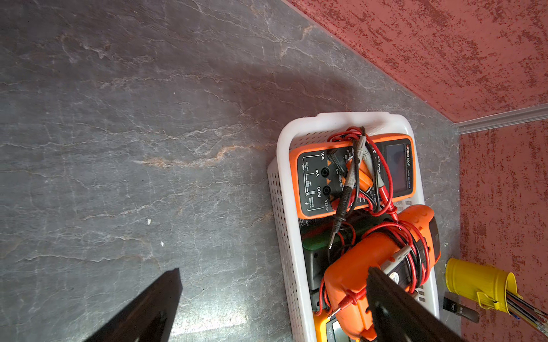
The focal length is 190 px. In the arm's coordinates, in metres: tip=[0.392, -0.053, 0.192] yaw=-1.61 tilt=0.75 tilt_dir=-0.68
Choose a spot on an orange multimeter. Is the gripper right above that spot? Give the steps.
Orange multimeter: pixel (318, 162)
Where the gripper would land: (205, 225)
Offset right in the image: about 0.093 m
Offset up in the image: about 0.071 m
Image right, in the arm's axes = (cos(yaw), sin(yaw)) = (cos(-1.61), sin(-1.61)) = (-0.039, -0.999)
Image up, in the arm's axes = (-sin(yaw), cos(yaw)) = (0.999, -0.039)
Move = offset right * image right + offset up * image up = 0.093 * (-0.039, -0.999) + 0.071 * (0.999, -0.039) = (0.067, -0.096) m
New position = tip + move = (0.392, -0.053) + (0.067, -0.096) = (0.459, -0.149) m
Length of the move = sqrt(0.067^2 + (-0.096)^2) = 0.117 m
Lined up (within 0.02 m)? 0.117 >= 0.02, so no
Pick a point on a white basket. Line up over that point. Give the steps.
White basket: pixel (305, 131)
Where the gripper would land: (205, 225)
Offset right in the image: about 0.083 m
Offset up in the image: about 0.102 m
Image right, in the arm's axes = (cos(yaw), sin(yaw)) = (cos(-1.61), sin(-1.61)) = (-0.039, -0.999)
Image up, in the arm's axes = (-sin(yaw), cos(yaw)) = (0.999, -0.039)
Move = offset right * image right + offset up * image up = 0.083 * (-0.039, -0.999) + 0.102 * (0.999, -0.039) = (0.099, -0.087) m
New position = tip + move = (0.392, -0.053) + (0.099, -0.087) = (0.491, -0.140) m
Length of the move = sqrt(0.099^2 + (-0.087)^2) = 0.132 m
Lined up already (within 0.02 m)? 0.132 >= 0.02, so no
